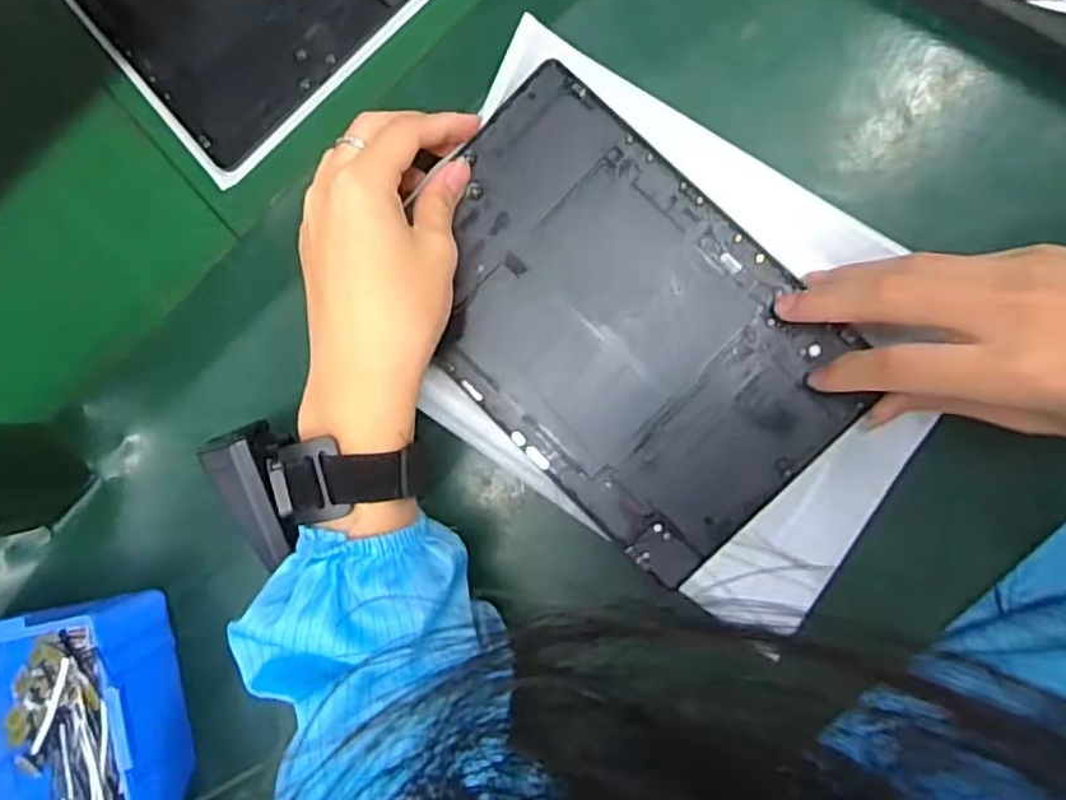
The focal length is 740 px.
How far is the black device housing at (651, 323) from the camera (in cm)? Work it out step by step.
Edge pixels: (464, 148), (810, 465)
Actual span ≈ 23.9 cm
Span in the image = √((810 - 464)² + (465 - 148)²) = 469 px
Depth = focal length · actual span / span in the image = 740 · 23.9 / 469 = 37.7 cm
